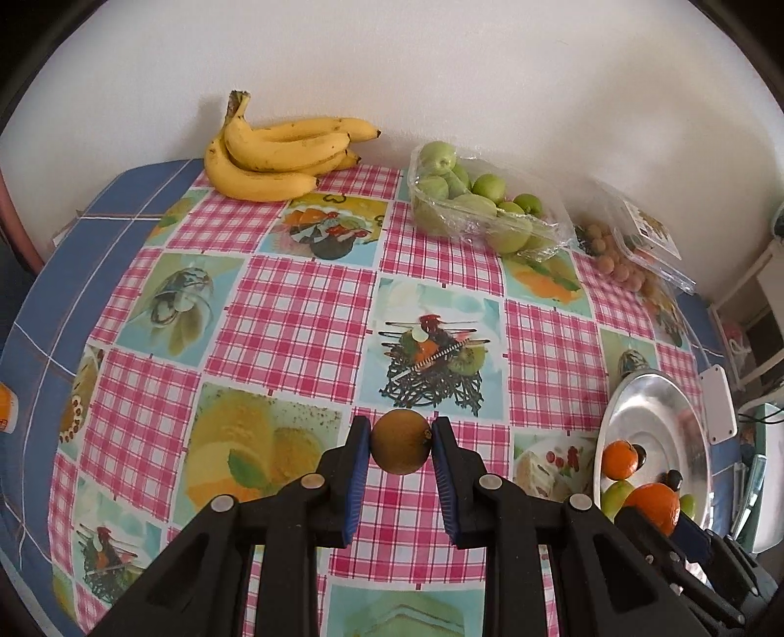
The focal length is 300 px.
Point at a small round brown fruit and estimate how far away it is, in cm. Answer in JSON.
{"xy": [401, 436], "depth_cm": 10.5}
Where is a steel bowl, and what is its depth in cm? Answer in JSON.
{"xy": [649, 412], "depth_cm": 24.2}
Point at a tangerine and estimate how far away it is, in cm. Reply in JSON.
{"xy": [619, 458], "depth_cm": 18.9}
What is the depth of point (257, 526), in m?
0.059
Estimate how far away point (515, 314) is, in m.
0.271
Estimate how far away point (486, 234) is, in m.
0.279
